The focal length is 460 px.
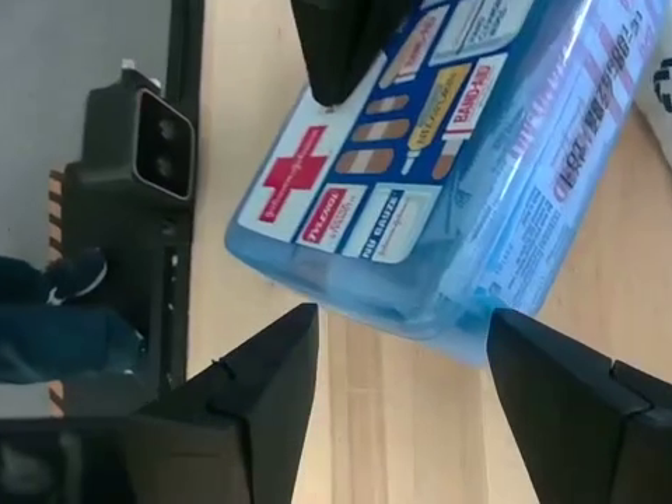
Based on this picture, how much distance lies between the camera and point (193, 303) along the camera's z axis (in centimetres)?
24.0

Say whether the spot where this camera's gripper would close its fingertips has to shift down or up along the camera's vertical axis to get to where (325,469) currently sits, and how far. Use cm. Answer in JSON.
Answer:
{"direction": "down", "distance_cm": 8.0}

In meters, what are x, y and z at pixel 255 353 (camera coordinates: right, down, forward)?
(-0.013, 0.017, 0.078)

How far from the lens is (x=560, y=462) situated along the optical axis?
7.6cm

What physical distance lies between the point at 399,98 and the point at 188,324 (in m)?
0.16

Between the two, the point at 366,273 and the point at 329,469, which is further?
the point at 329,469

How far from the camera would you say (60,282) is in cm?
25.0

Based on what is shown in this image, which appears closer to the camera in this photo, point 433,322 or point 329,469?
point 433,322

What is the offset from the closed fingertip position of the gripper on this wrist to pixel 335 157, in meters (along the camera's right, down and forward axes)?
(-0.019, -0.048, 0.033)

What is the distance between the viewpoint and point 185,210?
0.25 meters

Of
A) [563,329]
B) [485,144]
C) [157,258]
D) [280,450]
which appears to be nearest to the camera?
[280,450]

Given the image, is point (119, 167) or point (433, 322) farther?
point (119, 167)

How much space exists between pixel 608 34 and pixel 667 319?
0.10 metres

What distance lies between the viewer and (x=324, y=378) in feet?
0.71

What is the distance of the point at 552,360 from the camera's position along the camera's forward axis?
0.08 m

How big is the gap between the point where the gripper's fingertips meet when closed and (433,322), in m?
0.009

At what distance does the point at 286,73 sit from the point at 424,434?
0.674 ft

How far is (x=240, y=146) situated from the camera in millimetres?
256

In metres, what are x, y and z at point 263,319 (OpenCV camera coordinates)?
(-0.035, 0.034, 0.230)

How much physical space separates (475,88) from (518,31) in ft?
0.06

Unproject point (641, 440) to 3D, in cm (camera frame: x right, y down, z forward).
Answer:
(4.1, 2.5, 5.7)

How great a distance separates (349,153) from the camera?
0.451ft

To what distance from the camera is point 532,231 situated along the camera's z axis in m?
0.11

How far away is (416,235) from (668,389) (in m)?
0.06

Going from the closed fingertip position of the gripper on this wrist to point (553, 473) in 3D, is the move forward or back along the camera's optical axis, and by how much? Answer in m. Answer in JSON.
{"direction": "back", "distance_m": 0.027}

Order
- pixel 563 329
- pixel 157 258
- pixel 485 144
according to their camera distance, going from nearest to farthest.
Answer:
pixel 485 144, pixel 563 329, pixel 157 258

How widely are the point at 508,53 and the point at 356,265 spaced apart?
0.07m
